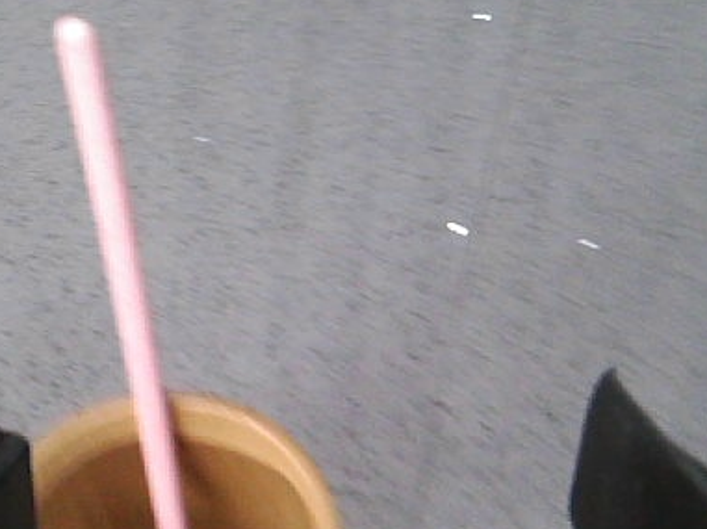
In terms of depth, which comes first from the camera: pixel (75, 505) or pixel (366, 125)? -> Pixel (75, 505), I think.
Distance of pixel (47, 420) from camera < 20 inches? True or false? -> true
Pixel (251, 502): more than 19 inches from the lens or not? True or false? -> false
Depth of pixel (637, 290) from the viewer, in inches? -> Close to 16 inches.
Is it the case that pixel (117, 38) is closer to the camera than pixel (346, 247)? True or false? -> false
